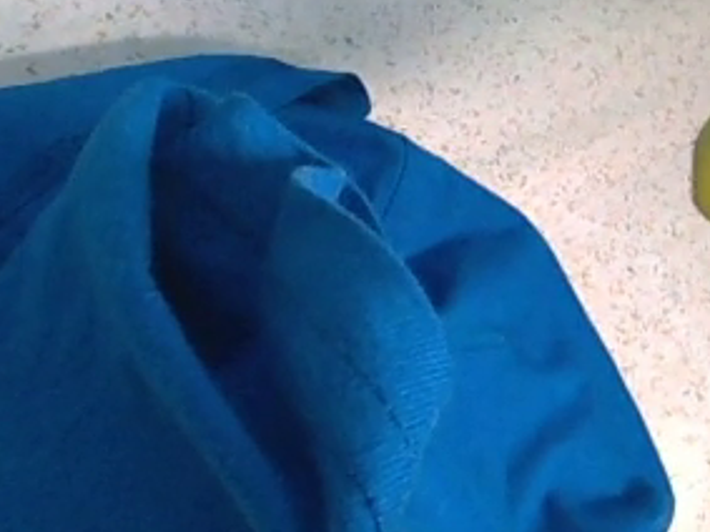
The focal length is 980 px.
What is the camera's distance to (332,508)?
89 mm

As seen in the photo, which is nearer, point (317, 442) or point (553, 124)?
point (317, 442)

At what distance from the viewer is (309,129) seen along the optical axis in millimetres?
313

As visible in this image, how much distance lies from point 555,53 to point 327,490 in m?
0.42

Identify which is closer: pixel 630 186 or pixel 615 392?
pixel 615 392

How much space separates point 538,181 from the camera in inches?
17.02

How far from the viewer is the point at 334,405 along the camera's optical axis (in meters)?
0.09

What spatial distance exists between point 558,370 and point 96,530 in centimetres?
25.4

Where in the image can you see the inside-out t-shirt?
(161, 412)

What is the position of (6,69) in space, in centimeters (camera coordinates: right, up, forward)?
(-10.5, 5.9, 29.2)

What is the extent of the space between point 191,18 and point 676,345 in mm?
263

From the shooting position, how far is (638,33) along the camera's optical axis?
535mm

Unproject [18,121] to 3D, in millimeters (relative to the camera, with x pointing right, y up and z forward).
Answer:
(-85, 36, 245)

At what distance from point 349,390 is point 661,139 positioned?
453 millimetres

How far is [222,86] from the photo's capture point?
295mm

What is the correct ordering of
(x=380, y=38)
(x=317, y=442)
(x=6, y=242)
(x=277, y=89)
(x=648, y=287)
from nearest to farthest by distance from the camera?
(x=317, y=442), (x=6, y=242), (x=277, y=89), (x=380, y=38), (x=648, y=287)

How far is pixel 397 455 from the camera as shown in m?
0.09

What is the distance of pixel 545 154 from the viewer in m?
0.44
